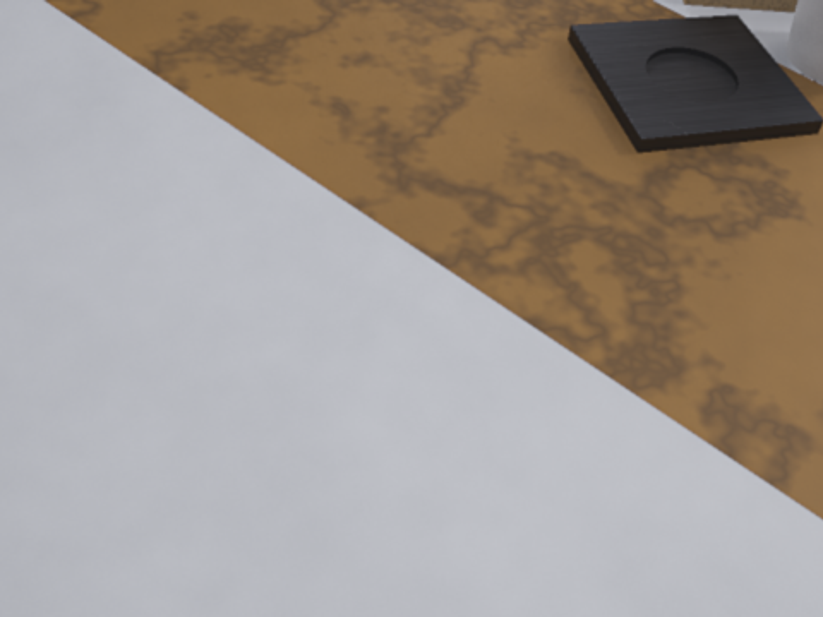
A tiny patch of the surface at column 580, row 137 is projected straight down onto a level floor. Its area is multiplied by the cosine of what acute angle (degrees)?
0

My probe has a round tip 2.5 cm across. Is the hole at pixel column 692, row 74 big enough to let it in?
Yes

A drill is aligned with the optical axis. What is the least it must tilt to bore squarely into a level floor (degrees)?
43

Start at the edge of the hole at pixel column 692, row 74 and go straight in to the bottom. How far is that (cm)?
0.3

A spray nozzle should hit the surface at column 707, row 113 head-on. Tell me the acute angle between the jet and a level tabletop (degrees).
90

